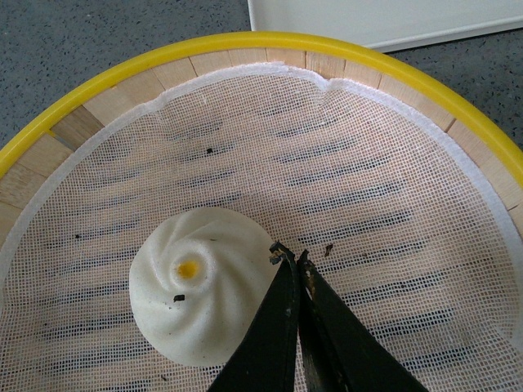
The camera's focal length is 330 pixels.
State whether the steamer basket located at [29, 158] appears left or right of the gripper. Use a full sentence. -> Aligning the TCP with the steamer basket located at [29, 158] requires a shift to the left.
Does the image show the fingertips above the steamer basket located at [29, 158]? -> No.
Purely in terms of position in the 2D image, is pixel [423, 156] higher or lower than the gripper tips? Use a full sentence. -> In the 2D image, pixel [423, 156] appears higher than the gripper tips.
